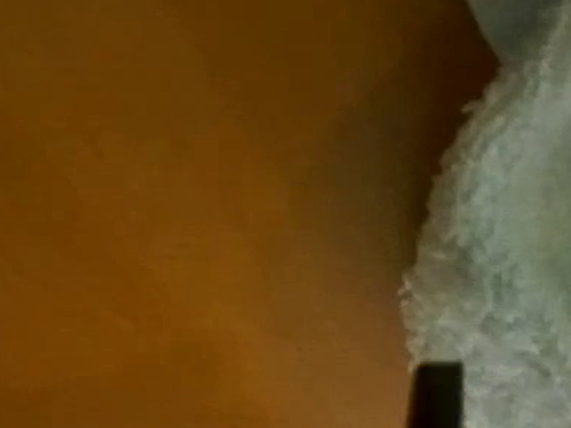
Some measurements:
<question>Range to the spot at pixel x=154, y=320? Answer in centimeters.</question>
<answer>about 22.4 centimeters</answer>
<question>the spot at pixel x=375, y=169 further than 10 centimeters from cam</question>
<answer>yes</answer>
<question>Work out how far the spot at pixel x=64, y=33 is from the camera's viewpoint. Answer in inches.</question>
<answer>about 7.5 inches</answer>
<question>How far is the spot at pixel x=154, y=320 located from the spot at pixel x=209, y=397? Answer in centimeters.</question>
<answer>about 2.3 centimeters</answer>
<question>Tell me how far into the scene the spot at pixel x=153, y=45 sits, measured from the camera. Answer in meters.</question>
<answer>about 0.188 meters</answer>
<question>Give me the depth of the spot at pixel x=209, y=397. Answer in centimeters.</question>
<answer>about 23.5 centimeters</answer>
